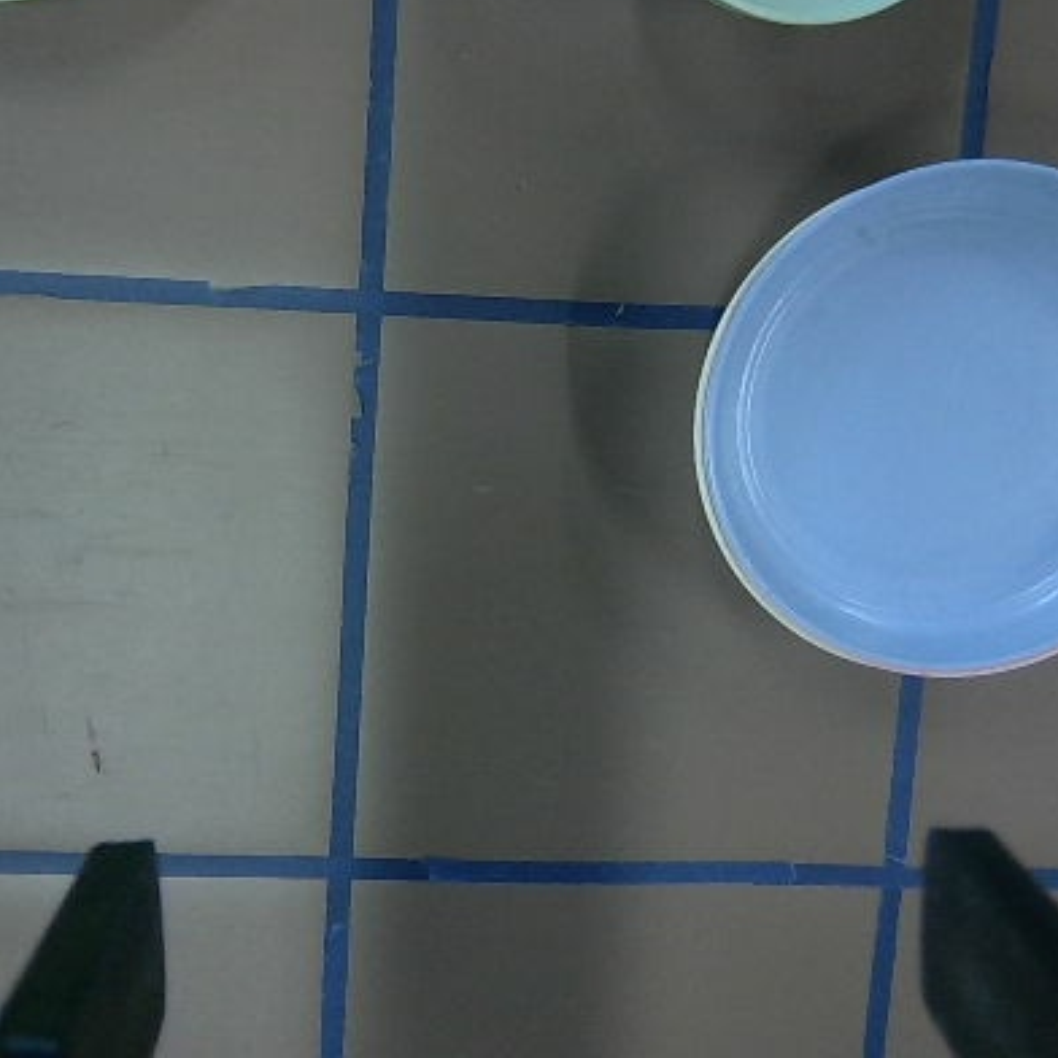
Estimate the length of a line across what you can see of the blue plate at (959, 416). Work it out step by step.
Actual size ≈ 20.3 cm
Opposite edges: (869, 190), (1053, 651)
Size in pixels = sqrt((1053 - 869)^2 + (651 - 190)^2) = 496 px
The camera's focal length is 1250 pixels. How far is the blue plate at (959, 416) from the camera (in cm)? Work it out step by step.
Distance = focal length * actual size / size in pixels = 1250 * 20.3 / 496 = 51.2 cm
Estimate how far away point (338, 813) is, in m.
0.534
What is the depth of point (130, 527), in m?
0.513
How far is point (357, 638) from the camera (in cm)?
52.5
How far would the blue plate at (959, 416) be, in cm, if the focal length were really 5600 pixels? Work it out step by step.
Distance = focal length * actual size / size in pixels = 5600 * 20.3 / 496 = 229.2 cm
